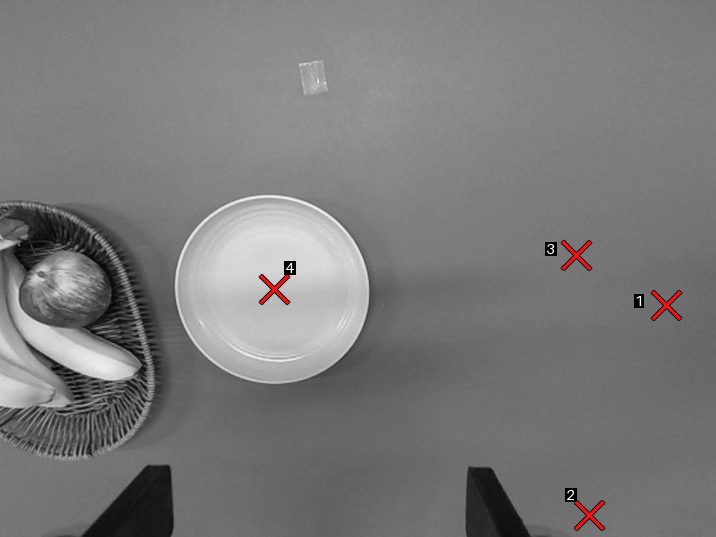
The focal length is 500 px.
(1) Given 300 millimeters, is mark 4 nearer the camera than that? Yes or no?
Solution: No
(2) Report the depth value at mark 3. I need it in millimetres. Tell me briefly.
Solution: 530 millimeters from the camera.
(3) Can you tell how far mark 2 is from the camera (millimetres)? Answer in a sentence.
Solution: Its depth is about 583 millimeters.
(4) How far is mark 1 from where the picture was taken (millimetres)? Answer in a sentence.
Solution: I'd estimate 540 millimeters.
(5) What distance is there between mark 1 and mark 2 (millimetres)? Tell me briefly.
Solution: Just about 266 millimeters.
